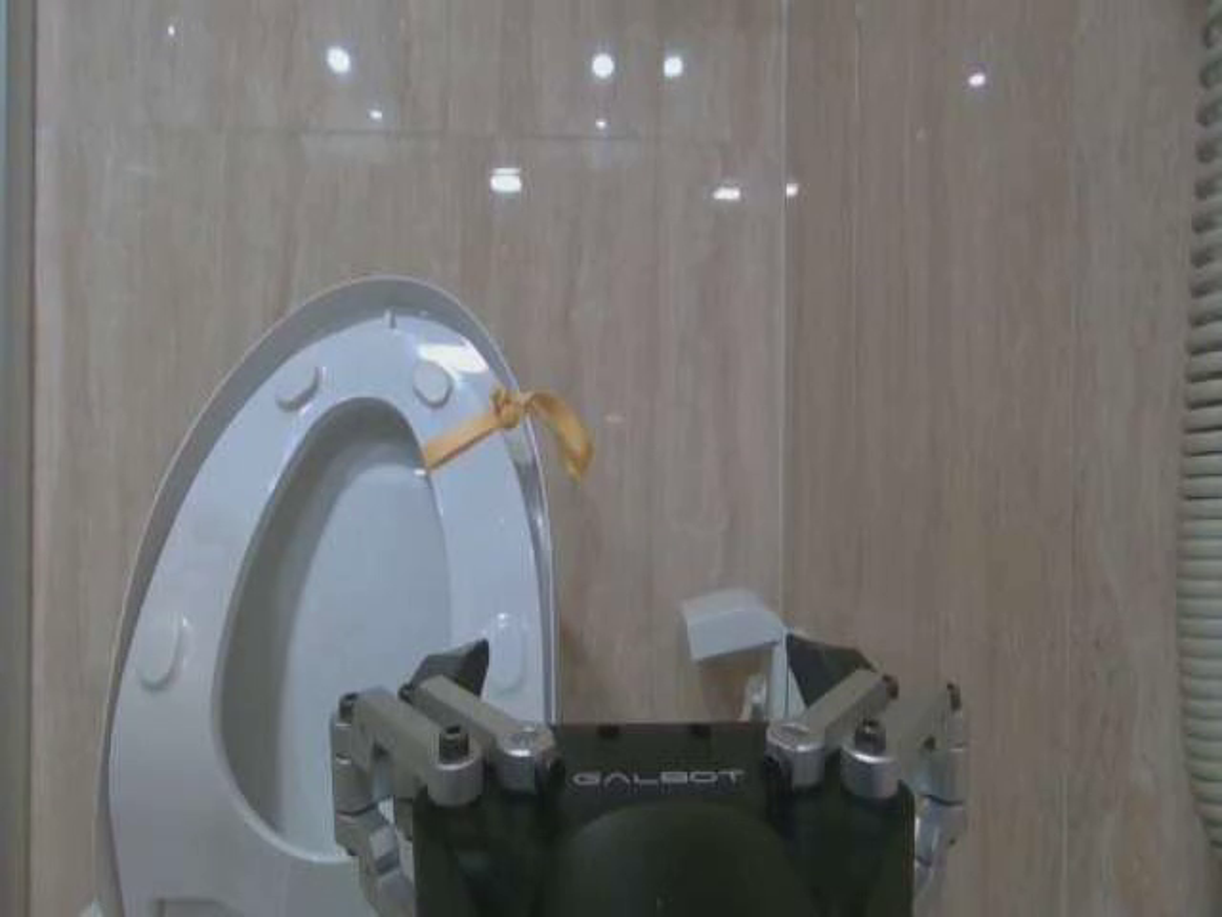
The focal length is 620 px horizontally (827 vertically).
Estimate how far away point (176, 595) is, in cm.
54.0
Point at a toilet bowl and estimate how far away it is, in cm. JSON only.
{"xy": [308, 562], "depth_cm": 59.7}
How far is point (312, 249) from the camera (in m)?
0.857
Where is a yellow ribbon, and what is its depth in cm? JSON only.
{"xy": [510, 405], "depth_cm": 57.1}
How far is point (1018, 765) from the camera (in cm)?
33.8
